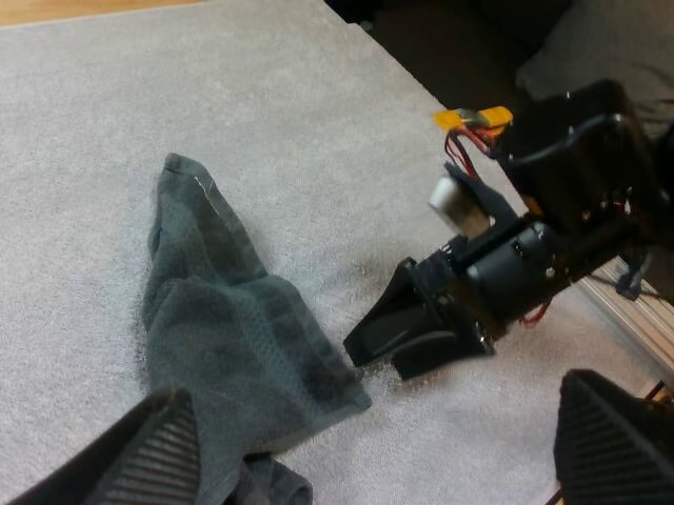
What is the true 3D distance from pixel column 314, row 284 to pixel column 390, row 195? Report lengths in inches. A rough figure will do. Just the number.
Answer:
6
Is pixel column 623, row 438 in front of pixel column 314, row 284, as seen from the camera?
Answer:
Yes.
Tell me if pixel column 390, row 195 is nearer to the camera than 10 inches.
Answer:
No.
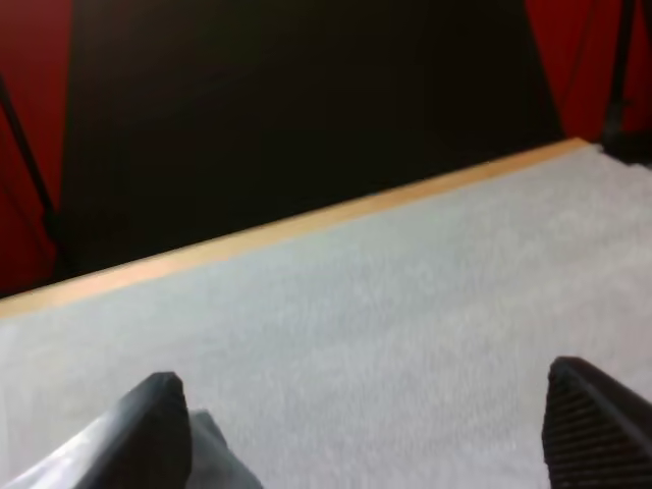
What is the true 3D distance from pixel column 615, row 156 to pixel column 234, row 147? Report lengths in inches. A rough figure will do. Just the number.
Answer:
29
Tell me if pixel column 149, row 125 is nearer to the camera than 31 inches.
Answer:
No.
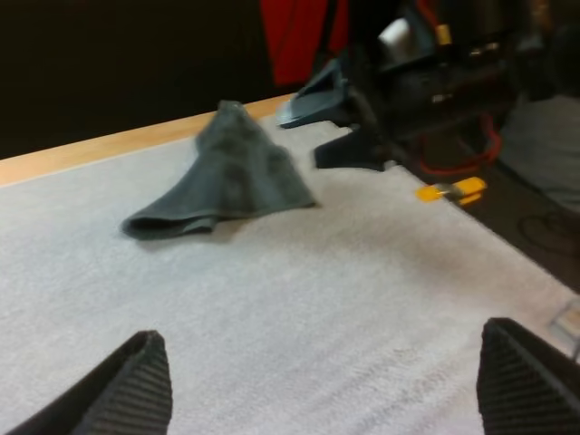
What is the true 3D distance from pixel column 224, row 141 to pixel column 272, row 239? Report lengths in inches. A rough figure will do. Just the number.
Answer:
8
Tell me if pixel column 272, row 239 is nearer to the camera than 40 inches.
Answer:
Yes.
